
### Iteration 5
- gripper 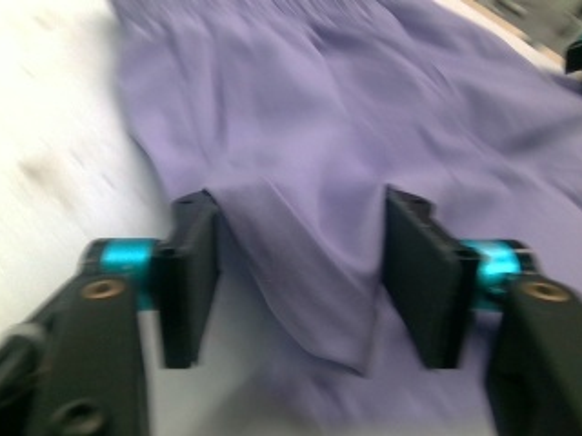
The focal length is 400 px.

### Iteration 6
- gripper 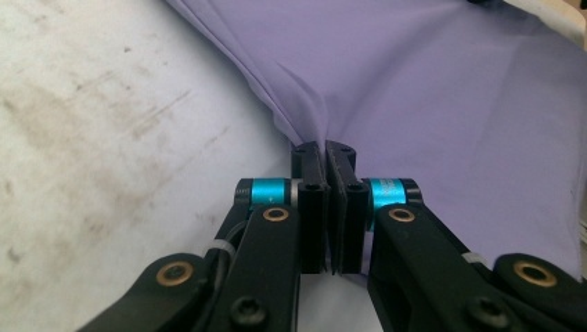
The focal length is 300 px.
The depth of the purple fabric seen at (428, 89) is 0.167 m.
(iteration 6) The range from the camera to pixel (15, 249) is 0.083 m.
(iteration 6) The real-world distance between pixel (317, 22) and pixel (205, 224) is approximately 0.126 m.
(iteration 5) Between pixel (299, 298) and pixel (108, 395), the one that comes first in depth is pixel (108, 395).
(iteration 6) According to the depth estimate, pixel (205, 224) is 0.099 m from the camera.
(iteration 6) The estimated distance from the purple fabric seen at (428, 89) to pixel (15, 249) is 0.186 m.
